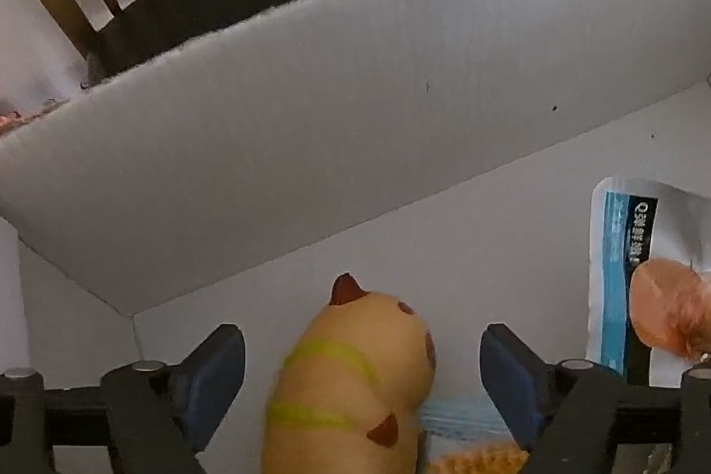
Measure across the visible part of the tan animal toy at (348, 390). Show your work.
Actual size ≈ 4.2 cm
Edges: (276, 380), (424, 402)
Size in pixels = √((424 - 276)² + (402 - 380)²) = 150 px
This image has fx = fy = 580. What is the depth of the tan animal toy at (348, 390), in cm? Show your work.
Distance from the camera = focal length × actual size / size in pixels = 580 × 4.2 / 150 = 16.2 cm
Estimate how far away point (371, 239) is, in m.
0.215
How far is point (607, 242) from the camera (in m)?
0.157
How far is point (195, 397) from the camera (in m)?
0.099
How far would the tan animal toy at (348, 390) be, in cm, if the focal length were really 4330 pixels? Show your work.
Distance from the camera = focal length × actual size / size in pixels = 4330 × 4.2 / 150 = 121.2 cm
